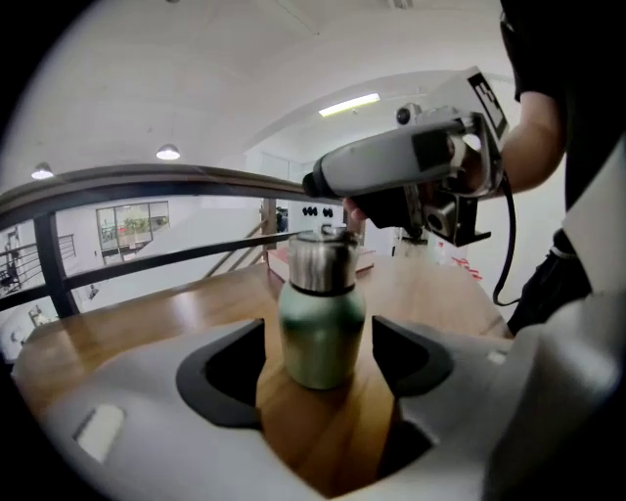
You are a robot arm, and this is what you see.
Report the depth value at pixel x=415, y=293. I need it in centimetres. Somewhere near 25.7 centimetres.
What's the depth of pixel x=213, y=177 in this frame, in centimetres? It's about 33.4 centimetres away.
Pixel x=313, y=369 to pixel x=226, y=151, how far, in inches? Looks like 153.2 inches.
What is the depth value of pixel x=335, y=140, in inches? Roughly 113.7 inches from the viewpoint.
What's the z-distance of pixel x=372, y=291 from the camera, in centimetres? Around 27.9 centimetres.
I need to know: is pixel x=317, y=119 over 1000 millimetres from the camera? yep
